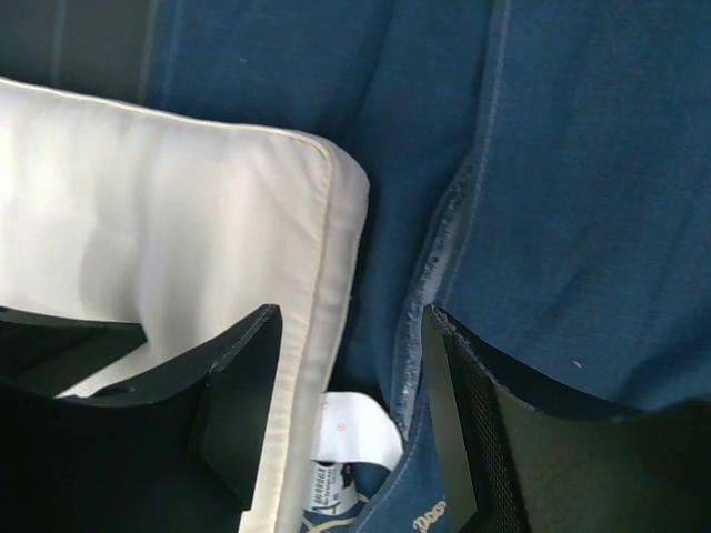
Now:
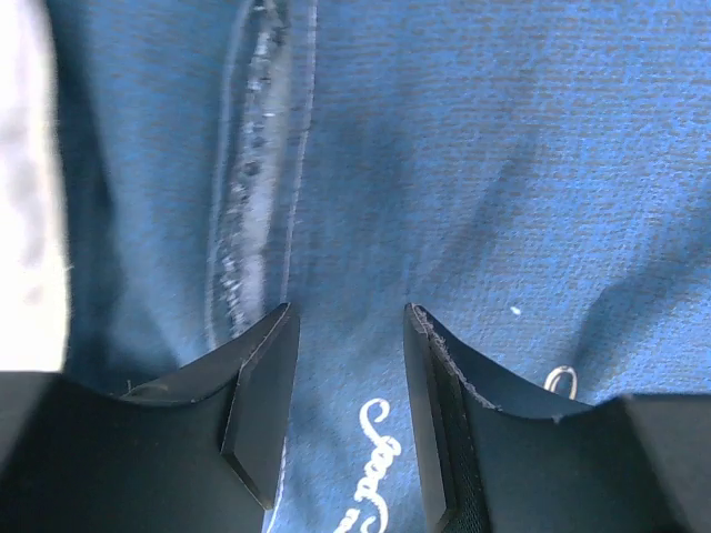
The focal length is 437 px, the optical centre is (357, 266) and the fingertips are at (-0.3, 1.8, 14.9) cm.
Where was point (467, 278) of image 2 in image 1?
[546, 337]
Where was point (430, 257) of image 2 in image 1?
[525, 321]
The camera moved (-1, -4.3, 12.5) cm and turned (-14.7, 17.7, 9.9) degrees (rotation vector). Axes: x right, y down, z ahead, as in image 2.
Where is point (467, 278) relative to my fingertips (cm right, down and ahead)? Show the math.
Same point in image 1: (546, 337)
Lens distortion: small
Corrected for the turn = (546, 337) rotated by (14.7, -17.7, -9.9) degrees = (400, 203)
Shift in y = 203 − 278 = -75 px
Pixels from centre = 203 − 266 = -63 px
Depth = (focal length × move down − pixels from centre × move ahead) ÷ shift = (437 × (-4.3) − (-63) × 12.5) ÷ (-75) = (-1879.1 − (-787.5)) ÷ (-75) = -1091.6 ÷ (-75) = 14.6 cm
Right of the camera = (x − centre x) × depth ÷ focal length = (467 − 357) × 14.6 ÷ 437 = 3.7 cm
Down from the camera = (y − centre y) × depth ÷ focal length = (278 − 266) × 14.6 ÷ 437 = 0.4 cm
Offset = (right, down, depth) − fingertips = (3.7, 0.4, 14.6) − (-0.3, 1.8, 14.9) = (4.0, -1.4, -0.3) cm
If I closed now, would that point be between the fingertips? maybe
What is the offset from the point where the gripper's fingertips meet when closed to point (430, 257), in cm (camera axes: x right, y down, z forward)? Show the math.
Same point in image 1: (525, 321)
Lens distortion: small
Corrected for the turn = (525, 321) rotated by (14.7, -17.7, -9.9) degrees = (380, 191)
Shift in y = 191 − 257 = -66 px
Pixels from centre = 191 − 266 = -75 px
Depth = (focal length × move down − pixels from centre × move ahead) ÷ shift = (437 × (-4.3) − (-75) × 12.5) ÷ (-66) = (-1879.1 − (-937.5)) ÷ (-66) = -941.6 ÷ (-66) = 14.3 cm
Right of the camera = (x − centre x) × depth ÷ focal length = (430 − 357) × 14.3 ÷ 437 = 2.4 cm
Down from the camera = (y − centre y) × depth ÷ focal length = (257 − 266) × 14.3 ÷ 437 = -0.3 cm
Offset = (right, down, depth) − fingertips = (2.4, -0.3, 14.3) − (-0.3, 1.8, 14.9) = (2.7, -2.1, -0.6) cm
If I closed now, would that point be between the fingertips? no
